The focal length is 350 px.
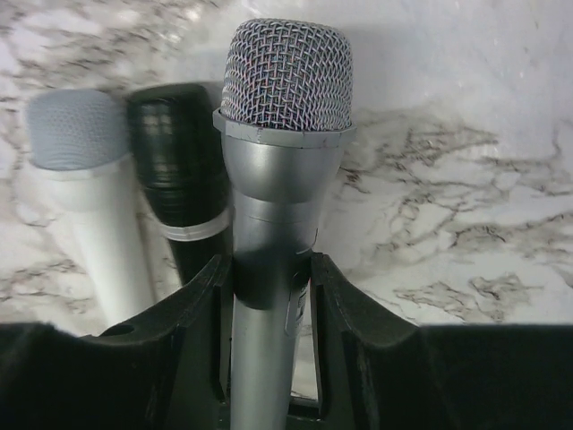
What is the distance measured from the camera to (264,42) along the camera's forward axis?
0.339ft

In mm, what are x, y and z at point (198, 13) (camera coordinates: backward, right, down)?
(-161, -42, -94)

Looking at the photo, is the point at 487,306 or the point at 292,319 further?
the point at 487,306

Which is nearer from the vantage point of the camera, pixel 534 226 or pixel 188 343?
pixel 188 343

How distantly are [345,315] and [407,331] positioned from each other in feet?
0.06

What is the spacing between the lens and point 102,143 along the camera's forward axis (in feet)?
0.55

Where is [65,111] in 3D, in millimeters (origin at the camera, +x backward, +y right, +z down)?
(-157, -101, -48)

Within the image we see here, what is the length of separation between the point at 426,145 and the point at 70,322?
0.32 m

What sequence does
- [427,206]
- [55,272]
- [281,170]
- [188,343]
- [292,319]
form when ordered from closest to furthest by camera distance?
[188,343] < [281,170] < [292,319] < [427,206] < [55,272]

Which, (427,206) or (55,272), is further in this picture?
(55,272)

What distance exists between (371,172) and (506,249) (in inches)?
3.20

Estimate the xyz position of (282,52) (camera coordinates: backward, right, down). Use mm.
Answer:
(-102, -2, -48)

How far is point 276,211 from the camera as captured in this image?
4.81 inches

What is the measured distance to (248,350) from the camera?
0.16m

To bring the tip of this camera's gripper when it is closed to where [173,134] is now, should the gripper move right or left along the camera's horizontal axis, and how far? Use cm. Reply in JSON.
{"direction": "left", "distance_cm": 4.4}

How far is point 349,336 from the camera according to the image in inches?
2.57

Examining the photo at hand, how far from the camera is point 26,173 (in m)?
0.23

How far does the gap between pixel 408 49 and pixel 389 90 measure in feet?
0.06

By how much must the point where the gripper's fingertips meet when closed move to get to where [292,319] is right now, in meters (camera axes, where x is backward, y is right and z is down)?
(-0.006, 0.008, 0.026)

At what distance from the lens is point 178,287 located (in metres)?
0.25

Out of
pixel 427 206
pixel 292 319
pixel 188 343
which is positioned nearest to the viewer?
pixel 188 343

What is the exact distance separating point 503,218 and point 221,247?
14.5 centimetres

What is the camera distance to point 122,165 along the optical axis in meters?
0.18

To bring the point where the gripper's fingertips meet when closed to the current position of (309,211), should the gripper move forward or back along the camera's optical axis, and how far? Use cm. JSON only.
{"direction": "back", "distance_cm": 2.1}

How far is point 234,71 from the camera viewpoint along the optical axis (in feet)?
0.36

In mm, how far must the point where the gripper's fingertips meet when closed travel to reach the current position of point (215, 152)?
61

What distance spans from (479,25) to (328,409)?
0.15 m
